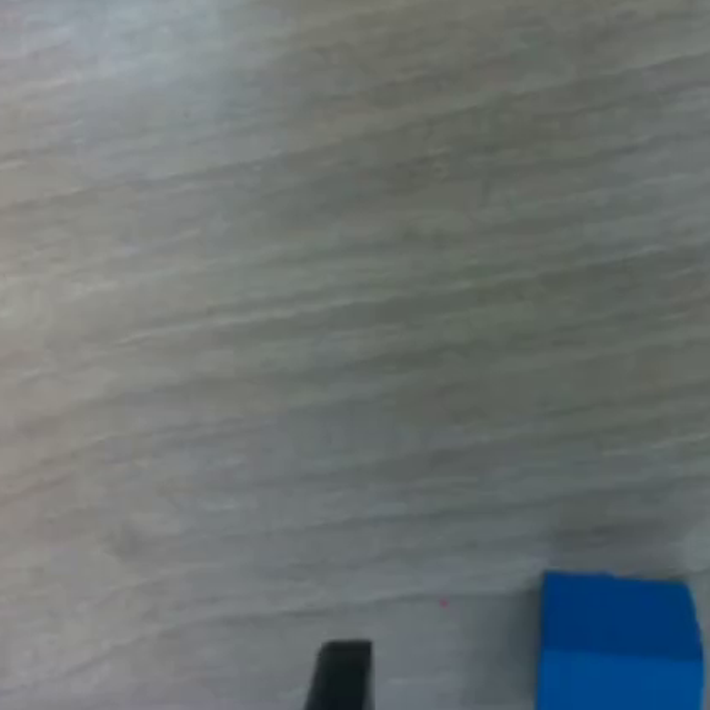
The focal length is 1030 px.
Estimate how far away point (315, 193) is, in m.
0.175
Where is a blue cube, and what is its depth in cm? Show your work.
Pixel: (622, 649)
Endpoints: (541, 641), (700, 641)
Span in the image = 700 - 541 = 159 px
True span ≈ 2.5 cm
Depth = focal length × true span / span in the image = 1030 × 2.5 / 159 = 16.2 cm
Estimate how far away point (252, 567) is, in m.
0.190
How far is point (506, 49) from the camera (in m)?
0.167
